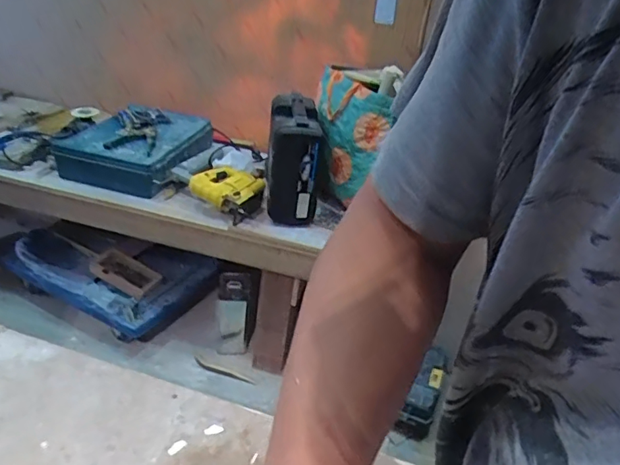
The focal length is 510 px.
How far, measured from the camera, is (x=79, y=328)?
5.741 feet

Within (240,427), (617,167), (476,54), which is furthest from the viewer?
(240,427)

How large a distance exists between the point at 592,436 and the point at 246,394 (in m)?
1.477

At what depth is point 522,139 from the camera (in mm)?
249

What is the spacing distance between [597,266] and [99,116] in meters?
1.928

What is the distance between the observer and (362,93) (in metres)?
1.447

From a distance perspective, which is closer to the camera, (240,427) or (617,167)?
(617,167)

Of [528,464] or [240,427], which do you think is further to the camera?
[240,427]

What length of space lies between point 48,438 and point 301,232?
899 mm

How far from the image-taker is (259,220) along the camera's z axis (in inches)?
58.42

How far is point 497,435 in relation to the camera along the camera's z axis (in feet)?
1.048

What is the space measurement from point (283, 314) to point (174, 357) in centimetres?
47.5

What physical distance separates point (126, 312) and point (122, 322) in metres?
0.077

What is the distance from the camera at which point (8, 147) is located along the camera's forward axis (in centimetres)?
163.3

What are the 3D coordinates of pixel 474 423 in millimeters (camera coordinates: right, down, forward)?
(123, 143, 381)

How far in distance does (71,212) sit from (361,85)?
3.229ft

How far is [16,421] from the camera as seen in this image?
24.57 inches

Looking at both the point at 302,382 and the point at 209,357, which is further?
the point at 209,357

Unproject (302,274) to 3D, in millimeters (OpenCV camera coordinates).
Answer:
(-23, 119, 1448)

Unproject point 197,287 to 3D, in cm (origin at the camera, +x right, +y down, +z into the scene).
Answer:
(-41.1, 20.0, 185.5)

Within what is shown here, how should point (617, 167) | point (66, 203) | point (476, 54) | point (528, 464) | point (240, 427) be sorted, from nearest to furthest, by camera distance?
point (617, 167)
point (476, 54)
point (528, 464)
point (240, 427)
point (66, 203)

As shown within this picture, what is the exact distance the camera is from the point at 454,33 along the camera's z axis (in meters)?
0.272

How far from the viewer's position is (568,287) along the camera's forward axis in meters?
0.247
